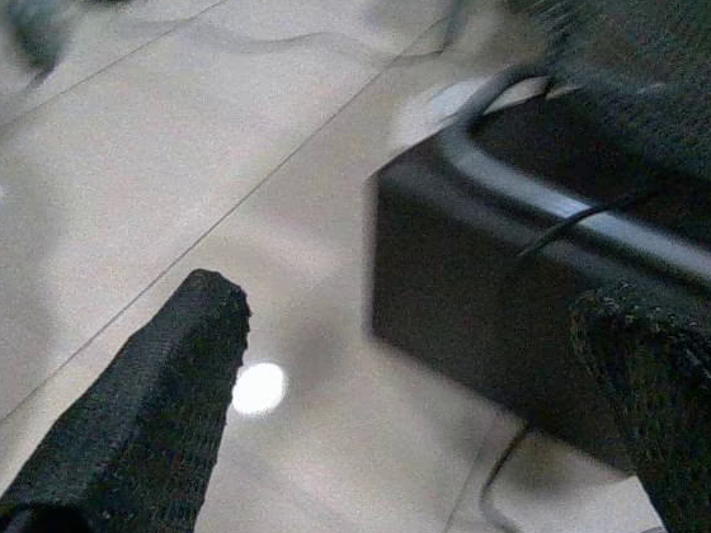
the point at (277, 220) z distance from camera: 36.9 inches.
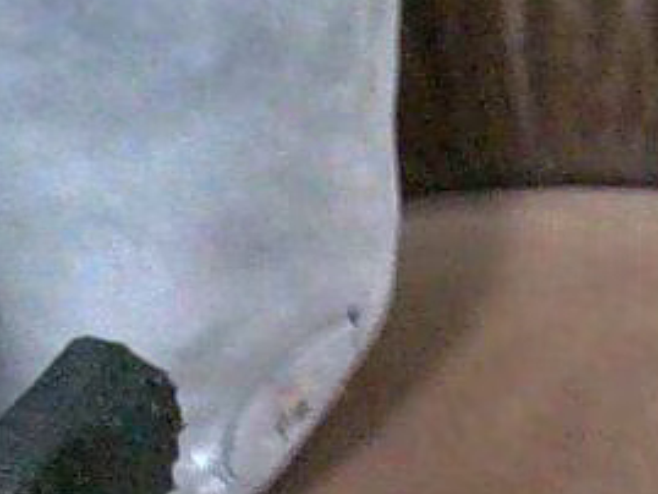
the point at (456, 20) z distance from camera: 21.9 inches.
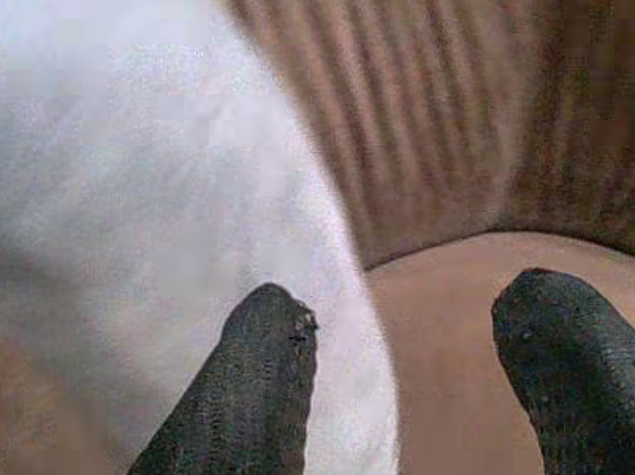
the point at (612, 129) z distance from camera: 25.8 inches.
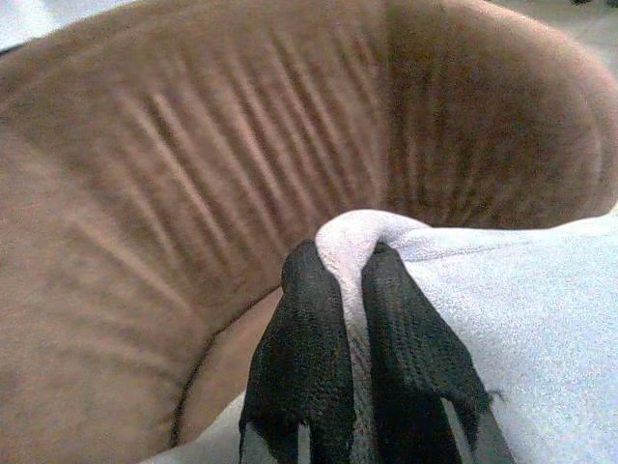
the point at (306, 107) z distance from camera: 20.9 inches.
